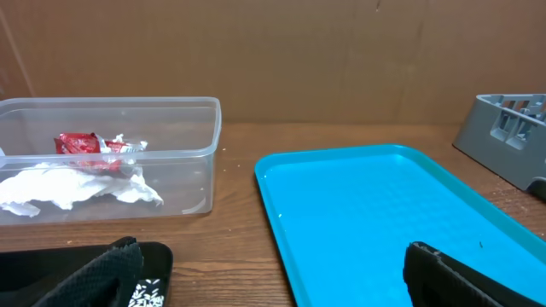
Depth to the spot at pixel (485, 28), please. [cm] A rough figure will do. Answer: Approximately 56 centimeters.
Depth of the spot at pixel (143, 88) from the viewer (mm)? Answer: Approximately 566 millimeters.
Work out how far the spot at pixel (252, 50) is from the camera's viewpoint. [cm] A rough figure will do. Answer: Approximately 54 centimeters.
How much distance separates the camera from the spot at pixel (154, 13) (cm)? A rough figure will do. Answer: Approximately 50 centimeters.
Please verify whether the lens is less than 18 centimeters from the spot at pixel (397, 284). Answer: No.
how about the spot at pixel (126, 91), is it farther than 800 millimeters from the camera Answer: No.
